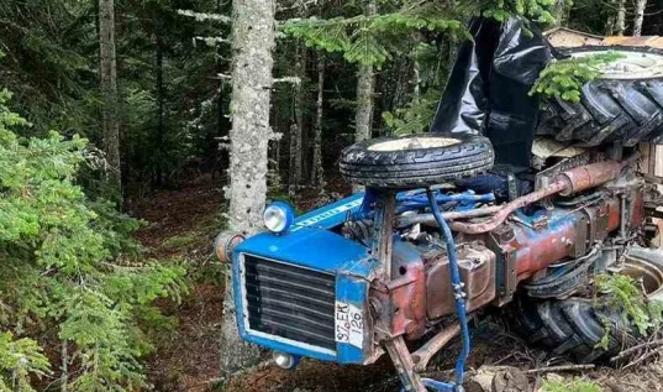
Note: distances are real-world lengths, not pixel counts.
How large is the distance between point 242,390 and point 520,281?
2451 mm

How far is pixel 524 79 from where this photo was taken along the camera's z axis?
6.11 metres

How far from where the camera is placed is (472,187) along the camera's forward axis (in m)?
6.03

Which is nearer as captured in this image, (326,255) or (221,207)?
(326,255)

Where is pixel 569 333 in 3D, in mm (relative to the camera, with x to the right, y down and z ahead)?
(1890, 1086, 6177)

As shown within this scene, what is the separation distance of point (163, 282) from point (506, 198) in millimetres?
2776

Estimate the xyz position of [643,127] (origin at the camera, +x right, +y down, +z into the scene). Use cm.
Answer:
(252, -55, 626)

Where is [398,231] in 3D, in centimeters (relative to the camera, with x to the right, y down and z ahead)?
(47, 25, 542)

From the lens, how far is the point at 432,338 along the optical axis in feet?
18.2

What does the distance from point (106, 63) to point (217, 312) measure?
438cm

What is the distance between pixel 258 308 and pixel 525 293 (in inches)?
91.9

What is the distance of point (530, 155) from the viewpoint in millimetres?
6185

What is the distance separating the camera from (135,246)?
696cm

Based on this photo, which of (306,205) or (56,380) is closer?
(56,380)

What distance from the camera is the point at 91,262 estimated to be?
19.7 ft

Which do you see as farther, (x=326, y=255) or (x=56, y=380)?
(x=56, y=380)

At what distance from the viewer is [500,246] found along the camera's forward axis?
549 cm

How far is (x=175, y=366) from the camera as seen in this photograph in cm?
733

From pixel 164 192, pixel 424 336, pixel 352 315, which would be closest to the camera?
pixel 352 315

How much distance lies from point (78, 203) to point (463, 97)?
316cm

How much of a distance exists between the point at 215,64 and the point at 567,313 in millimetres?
11479

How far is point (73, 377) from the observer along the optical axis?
6646mm

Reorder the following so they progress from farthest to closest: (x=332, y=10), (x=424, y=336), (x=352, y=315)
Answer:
(x=332, y=10) > (x=424, y=336) > (x=352, y=315)
